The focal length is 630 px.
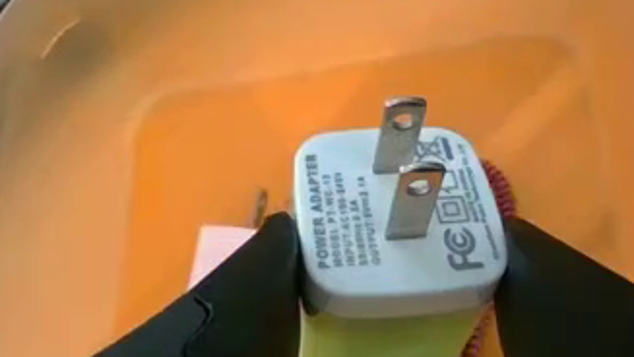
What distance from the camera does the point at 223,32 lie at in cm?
20.9

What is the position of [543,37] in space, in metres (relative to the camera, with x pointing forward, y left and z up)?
(0.208, -0.076, 0.047)

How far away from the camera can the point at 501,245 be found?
0.314 feet

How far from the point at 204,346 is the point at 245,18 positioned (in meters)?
0.155

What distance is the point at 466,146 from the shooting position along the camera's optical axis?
105 mm

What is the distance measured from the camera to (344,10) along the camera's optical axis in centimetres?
20.2

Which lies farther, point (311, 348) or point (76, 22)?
point (76, 22)

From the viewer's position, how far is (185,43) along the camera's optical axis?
213mm

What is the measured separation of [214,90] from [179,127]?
19 mm

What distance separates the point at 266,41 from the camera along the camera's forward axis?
215 millimetres

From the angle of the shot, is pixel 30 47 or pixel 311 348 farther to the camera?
pixel 30 47

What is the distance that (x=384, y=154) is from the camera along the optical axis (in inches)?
3.92

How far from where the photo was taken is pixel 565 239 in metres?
0.185

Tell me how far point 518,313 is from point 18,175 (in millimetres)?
168

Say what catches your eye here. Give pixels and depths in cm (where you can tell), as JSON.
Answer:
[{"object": "pink block", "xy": [221, 251]}, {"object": "white plug adapter", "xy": [380, 235], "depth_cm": 9.4}, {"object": "prongs", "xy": [406, 154]}, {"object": "orange bin", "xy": [86, 117], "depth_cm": 22.2}]

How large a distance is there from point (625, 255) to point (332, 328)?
0.389ft

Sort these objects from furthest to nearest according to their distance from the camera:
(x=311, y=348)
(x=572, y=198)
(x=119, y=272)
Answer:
(x=119, y=272) → (x=572, y=198) → (x=311, y=348)

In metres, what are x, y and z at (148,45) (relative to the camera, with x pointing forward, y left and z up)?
(0.213, 0.058, 0.046)
